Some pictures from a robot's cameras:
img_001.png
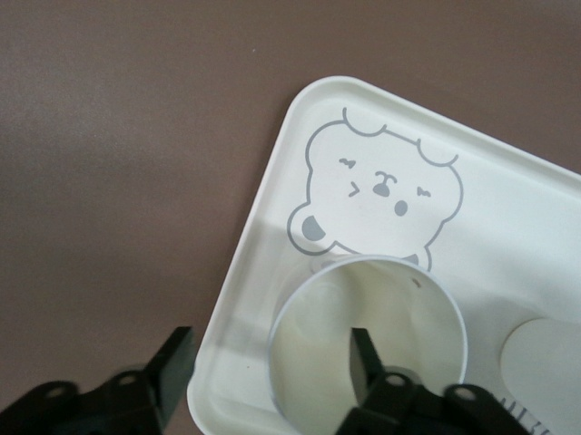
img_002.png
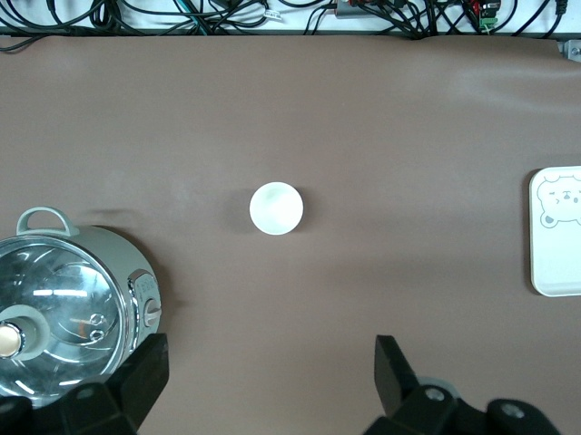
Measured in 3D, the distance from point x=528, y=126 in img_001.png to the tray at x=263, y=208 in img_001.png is 17.9 cm.
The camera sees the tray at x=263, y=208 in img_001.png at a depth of 20.4 cm.
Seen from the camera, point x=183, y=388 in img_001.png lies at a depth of 14.4 cm.
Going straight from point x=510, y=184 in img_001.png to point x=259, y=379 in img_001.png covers 19.6 cm.
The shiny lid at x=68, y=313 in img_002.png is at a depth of 52.1 cm.
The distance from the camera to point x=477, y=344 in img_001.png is 22.1 cm.
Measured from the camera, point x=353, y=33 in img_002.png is 59.3 cm away.
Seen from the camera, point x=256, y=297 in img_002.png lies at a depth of 60.1 cm.
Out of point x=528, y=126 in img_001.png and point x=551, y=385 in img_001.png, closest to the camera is point x=551, y=385 in img_001.png.
